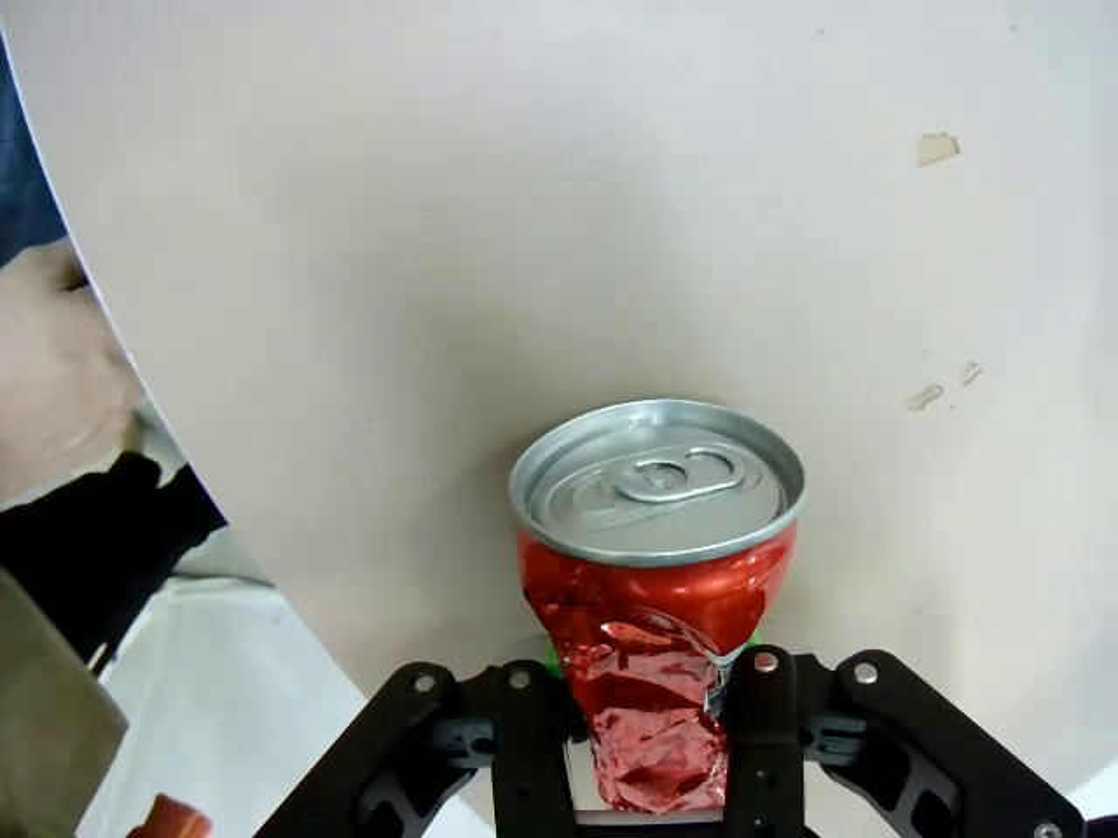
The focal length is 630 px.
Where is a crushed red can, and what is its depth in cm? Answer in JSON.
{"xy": [662, 603], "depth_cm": 10.6}
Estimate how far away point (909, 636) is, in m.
0.168
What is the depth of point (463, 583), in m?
0.153
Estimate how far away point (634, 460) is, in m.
0.125
